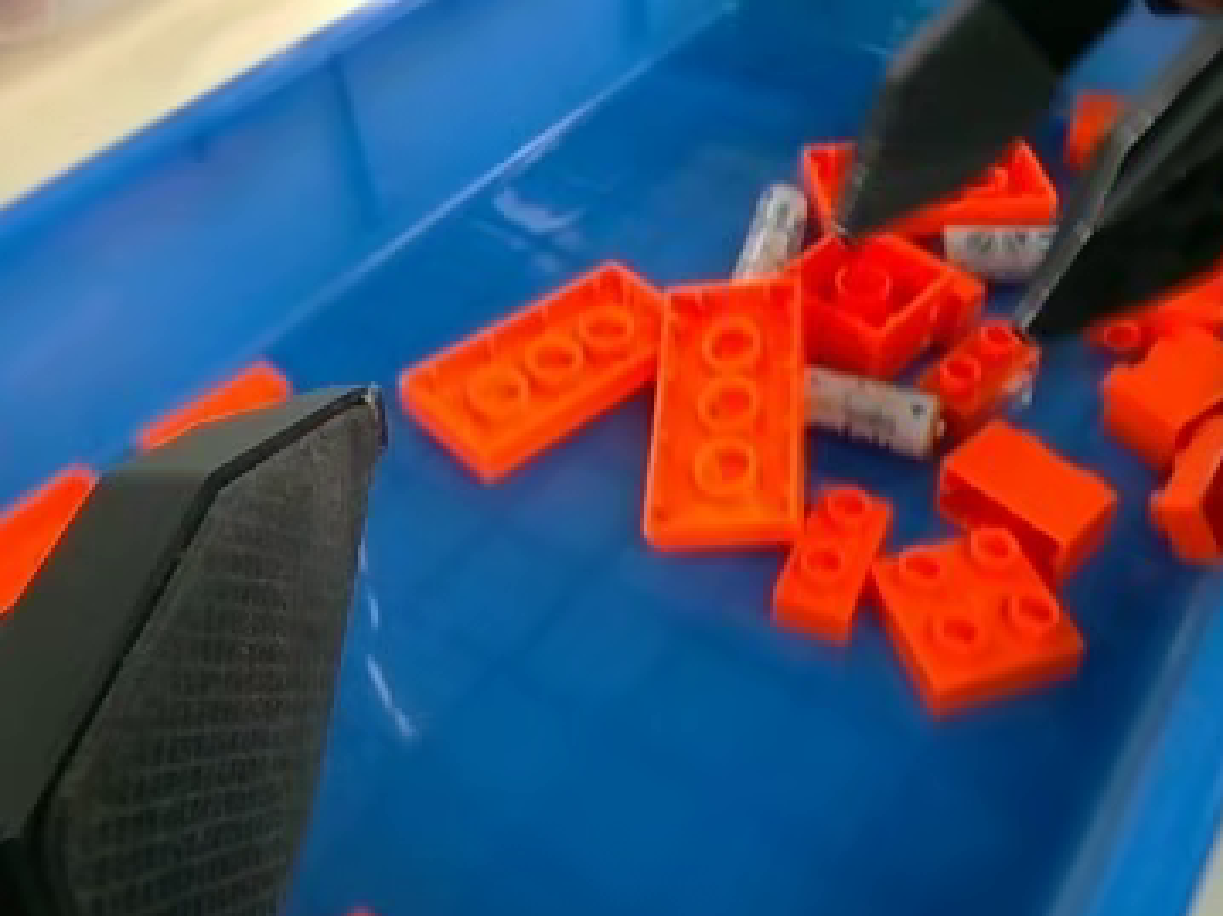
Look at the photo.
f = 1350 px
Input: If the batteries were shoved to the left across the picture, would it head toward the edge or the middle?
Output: The middle.
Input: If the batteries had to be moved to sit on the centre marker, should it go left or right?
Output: Left.
